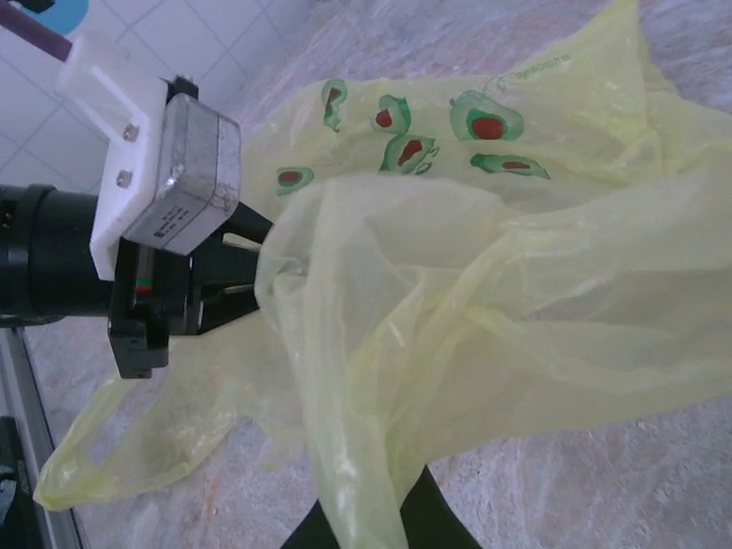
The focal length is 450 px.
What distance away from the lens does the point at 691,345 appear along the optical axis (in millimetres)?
210

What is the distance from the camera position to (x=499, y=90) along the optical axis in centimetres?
30.1

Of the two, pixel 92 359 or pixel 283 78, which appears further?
pixel 283 78

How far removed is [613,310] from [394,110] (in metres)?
0.21

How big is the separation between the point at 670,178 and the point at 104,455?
443mm

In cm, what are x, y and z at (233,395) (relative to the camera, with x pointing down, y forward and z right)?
(8.8, 32.9, -10.0)

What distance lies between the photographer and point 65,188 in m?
0.60

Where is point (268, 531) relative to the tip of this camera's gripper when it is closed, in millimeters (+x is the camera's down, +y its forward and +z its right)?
(116, 166, -62)

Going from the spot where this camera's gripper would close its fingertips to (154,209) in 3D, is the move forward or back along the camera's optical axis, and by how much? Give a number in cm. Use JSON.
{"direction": "forward", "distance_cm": 4.7}

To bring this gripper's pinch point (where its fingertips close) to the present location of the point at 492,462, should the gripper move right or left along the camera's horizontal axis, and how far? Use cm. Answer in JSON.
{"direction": "right", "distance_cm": 5.9}

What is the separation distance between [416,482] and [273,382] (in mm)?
267

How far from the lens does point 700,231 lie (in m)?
0.23

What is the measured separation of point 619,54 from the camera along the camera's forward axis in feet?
0.89

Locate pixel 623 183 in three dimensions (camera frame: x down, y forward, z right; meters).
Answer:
(-0.054, 0.262, 0.150)

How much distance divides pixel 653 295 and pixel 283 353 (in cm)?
23.6

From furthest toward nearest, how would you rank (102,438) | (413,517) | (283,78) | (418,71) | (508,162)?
(283,78), (418,71), (102,438), (508,162), (413,517)

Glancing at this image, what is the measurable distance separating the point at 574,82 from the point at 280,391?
0.916 ft

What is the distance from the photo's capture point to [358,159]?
1.189 feet

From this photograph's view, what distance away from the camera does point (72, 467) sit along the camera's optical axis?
33.6 centimetres

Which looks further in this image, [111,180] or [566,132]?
[566,132]

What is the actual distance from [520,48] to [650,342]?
0.929ft

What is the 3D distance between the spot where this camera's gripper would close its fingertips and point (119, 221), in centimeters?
10.9

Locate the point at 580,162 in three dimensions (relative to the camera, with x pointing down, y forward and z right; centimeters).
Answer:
(-7.0, 27.8, 13.1)

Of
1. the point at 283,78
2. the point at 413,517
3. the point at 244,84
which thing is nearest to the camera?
the point at 413,517

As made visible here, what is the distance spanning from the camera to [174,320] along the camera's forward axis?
0.18 m

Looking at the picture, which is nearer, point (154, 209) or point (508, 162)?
point (154, 209)

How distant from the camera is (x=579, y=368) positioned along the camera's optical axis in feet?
0.73
